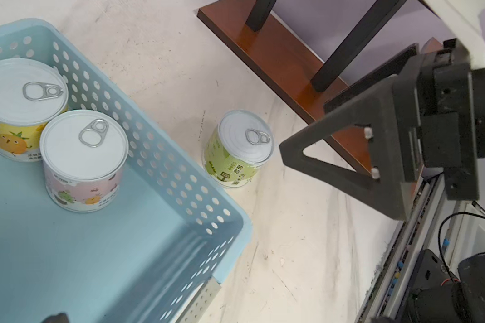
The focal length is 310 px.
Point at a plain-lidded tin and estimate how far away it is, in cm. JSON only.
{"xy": [239, 148], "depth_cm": 35.8}
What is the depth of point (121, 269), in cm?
30.3
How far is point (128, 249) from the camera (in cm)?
31.4
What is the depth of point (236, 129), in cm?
37.0
